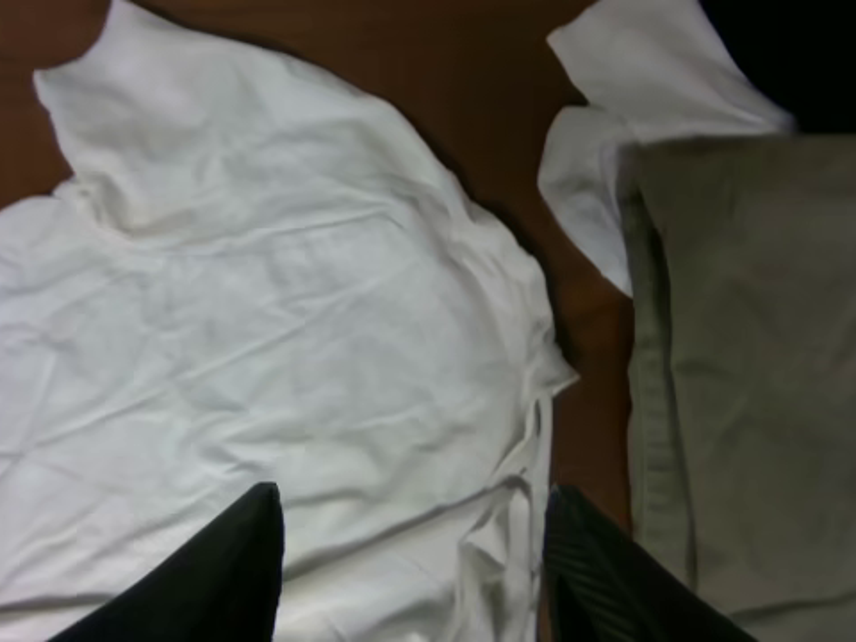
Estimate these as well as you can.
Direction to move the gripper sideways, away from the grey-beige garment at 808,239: left.
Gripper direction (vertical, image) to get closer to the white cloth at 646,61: up.
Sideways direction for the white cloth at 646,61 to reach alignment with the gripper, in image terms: left.
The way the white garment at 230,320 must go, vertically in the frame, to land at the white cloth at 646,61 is up.
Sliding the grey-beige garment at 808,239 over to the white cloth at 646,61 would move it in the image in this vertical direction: up.
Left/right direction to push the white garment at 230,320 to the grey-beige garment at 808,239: right.
